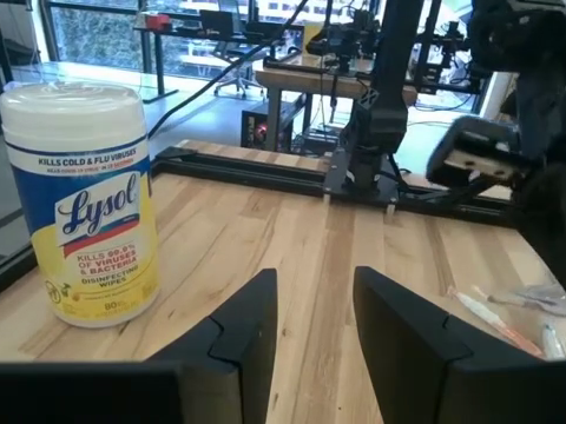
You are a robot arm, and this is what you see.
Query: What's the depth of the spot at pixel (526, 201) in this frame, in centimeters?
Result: Roughly 25.0 cm from the viewpoint.
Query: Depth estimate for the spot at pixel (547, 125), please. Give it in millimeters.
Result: Close to 254 mm.
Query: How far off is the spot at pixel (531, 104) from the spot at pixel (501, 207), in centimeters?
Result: Just about 40.7 cm.
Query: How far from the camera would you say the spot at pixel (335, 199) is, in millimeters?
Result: Around 656 mm.
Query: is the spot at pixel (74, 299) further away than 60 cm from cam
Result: Nope
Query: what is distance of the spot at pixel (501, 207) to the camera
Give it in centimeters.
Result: 63.8 cm from the camera.
